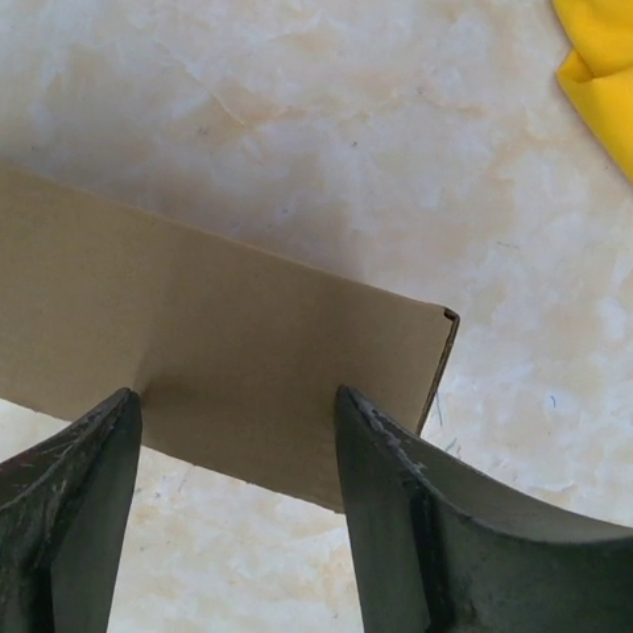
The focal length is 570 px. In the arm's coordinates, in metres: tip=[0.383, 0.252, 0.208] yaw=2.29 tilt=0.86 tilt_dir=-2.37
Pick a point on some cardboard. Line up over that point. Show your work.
Cardboard: at (28, 289)
Going straight down, the gripper lands at: (237, 397)
Offset right in the picture ≈ -0.057 m
Offset up in the picture ≈ 0.029 m
Picture right, in the arm's axes = (cos(yaw), sin(yaw)) = (cos(2.29), sin(2.29)) = (-0.659, 0.752)
Picture up, in the arm's axes = (-sin(yaw), cos(yaw)) = (-0.752, -0.659)
Move = offset right × picture right + offset up × picture up = -0.057 × (-0.659, 0.752) + 0.029 × (-0.752, -0.659) = (0.016, -0.062) m
New position = tip + move = (0.383, 0.252) + (0.016, -0.062) = (0.399, 0.190) m
Length of the move = √(0.016² + (-0.062)²) = 0.064 m
Lined up to begin with (within 0.02 m)? 0.064 ≥ 0.02, so no
